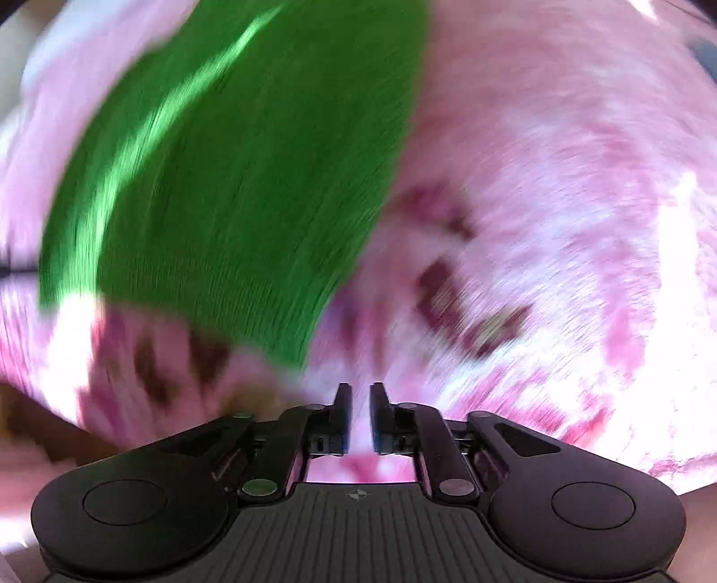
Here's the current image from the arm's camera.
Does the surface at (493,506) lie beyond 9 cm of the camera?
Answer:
no
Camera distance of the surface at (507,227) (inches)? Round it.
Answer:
It's roughly 7 in from the lens.
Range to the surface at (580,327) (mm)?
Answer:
Its depth is about 167 mm.
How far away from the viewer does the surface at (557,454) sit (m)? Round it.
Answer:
The camera is 0.06 m from the surface at (557,454).
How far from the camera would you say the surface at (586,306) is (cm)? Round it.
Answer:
Approximately 17 cm.
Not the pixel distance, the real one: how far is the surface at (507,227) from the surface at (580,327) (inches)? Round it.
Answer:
Around 3 in, point to point.
